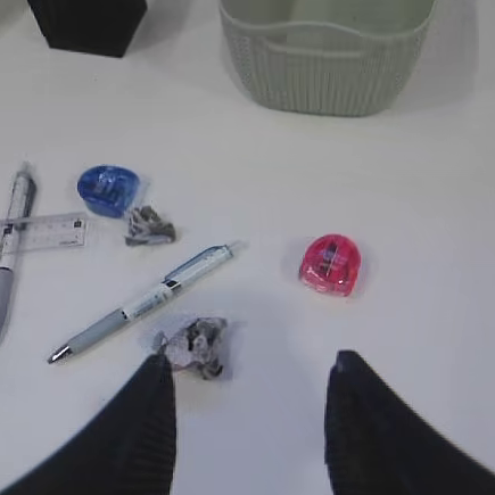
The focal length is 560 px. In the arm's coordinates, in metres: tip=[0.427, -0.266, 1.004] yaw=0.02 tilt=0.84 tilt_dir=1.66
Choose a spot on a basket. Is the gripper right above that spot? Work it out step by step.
Basket: pixel (324, 51)
Going straight down, the gripper lands at: (269, 450)
Error right in the picture ≈ 0.045 m
Error up in the picture ≈ 0.250 m
Picture right, in the arm's axes = (cos(yaw), sin(yaw)) = (cos(0.02), sin(0.02)) = (1.000, 0.020)
Picture up, in the arm's axes = (-sin(yaw), cos(yaw)) = (-0.020, 1.000)
Move = error right · picture right + error up · picture up = 0.045 · (1.000, 0.020) + 0.250 · (-0.020, 1.000) = (0.040, 0.251) m
Goal = tip + move = (0.427, -0.266) + (0.040, 0.251) = (0.467, -0.015) m
Length of the move = √(0.040² + 0.251²) = 0.254 m
Lined up (within 0.02 m)? 0.254 ≥ 0.02, so no
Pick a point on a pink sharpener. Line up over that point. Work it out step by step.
Pink sharpener: pixel (330, 265)
Going straight down, the gripper lands at: (269, 450)
Error right in the picture ≈ 0.042 m
Error up in the picture ≈ 0.113 m
Picture right, in the arm's axes = (cos(yaw), sin(yaw)) = (cos(0.02), sin(0.02)) = (1.000, 0.020)
Picture up, in the arm's axes = (-sin(yaw), cos(yaw)) = (-0.020, 1.000)
Move = error right · picture right + error up · picture up = 0.042 · (1.000, 0.020) + 0.113 · (-0.020, 1.000) = (0.040, 0.114) m
Goal = tip + move = (0.427, -0.266) + (0.040, 0.114) = (0.467, -0.152) m
Length of the move = √(0.040² + 0.114²) = 0.121 m
Lined up before the move (within 0.02 m)? 0.121 ≥ 0.02, so no
